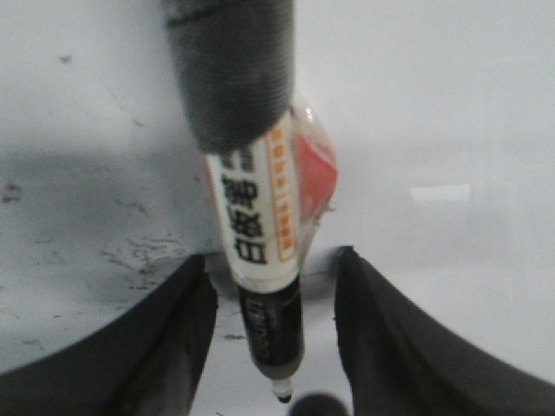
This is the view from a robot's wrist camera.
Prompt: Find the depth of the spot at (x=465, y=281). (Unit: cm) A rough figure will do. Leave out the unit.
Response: 13

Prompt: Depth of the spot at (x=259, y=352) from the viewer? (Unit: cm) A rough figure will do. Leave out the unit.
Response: 11

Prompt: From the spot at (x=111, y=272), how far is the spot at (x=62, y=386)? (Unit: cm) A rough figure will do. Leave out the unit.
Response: 6

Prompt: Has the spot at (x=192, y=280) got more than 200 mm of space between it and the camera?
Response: No

